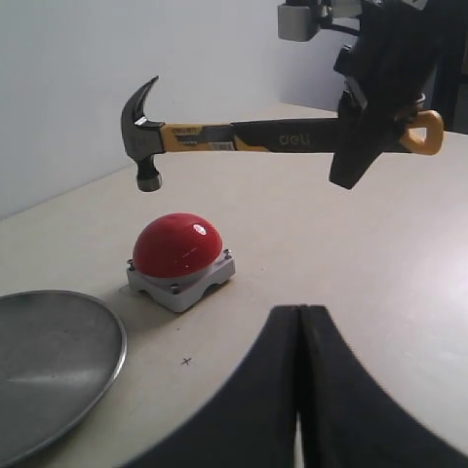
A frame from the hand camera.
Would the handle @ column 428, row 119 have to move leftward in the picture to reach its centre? Yes.
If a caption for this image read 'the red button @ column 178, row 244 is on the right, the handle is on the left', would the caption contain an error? Yes.
